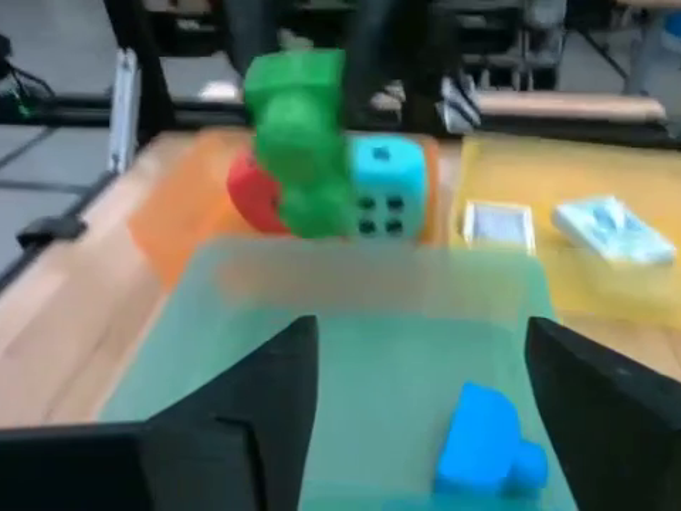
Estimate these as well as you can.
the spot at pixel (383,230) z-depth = 0.425 m.
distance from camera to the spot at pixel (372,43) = 0.165 m.
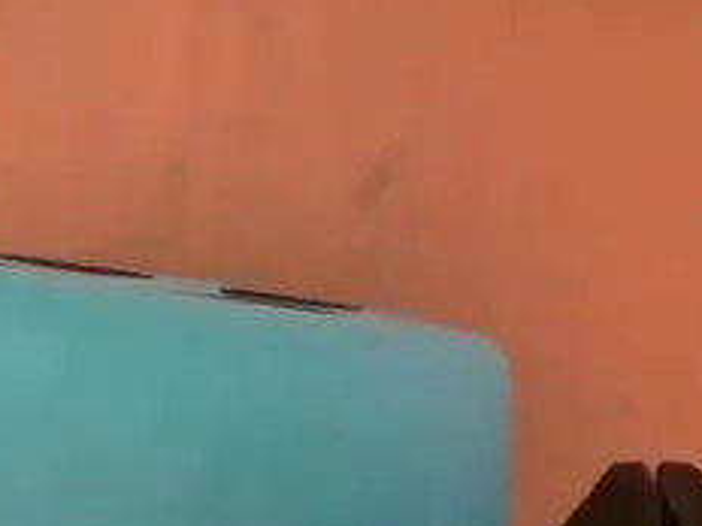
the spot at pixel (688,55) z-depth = 0.149 m.
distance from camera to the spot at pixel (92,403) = 0.069 m.
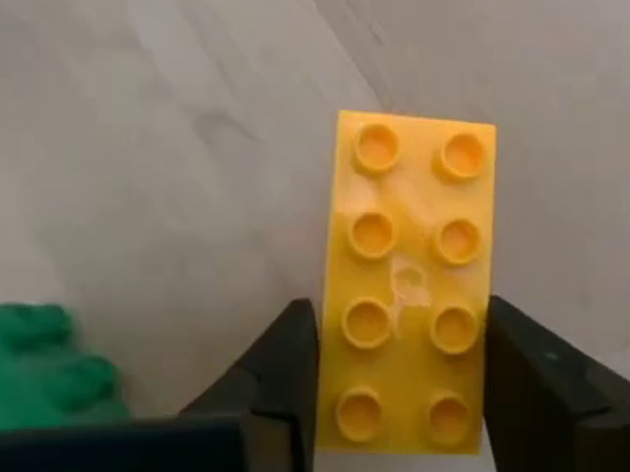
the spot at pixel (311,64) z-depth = 0.142 m.
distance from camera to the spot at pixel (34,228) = 0.131 m.
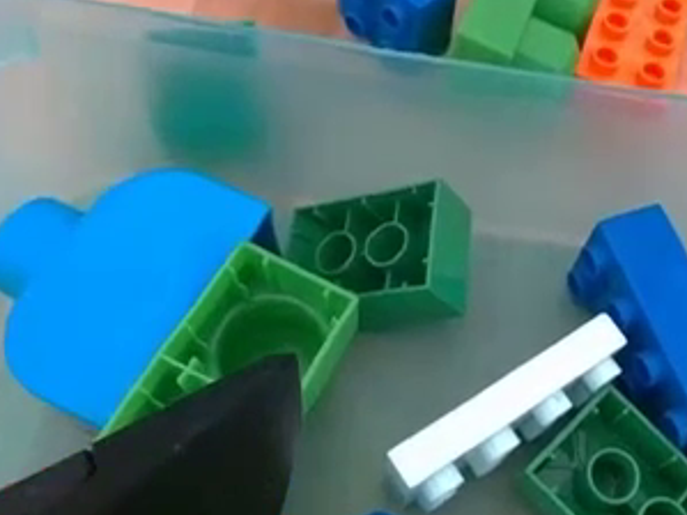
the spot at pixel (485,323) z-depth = 0.212 m.
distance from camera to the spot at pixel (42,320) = 0.182 m.
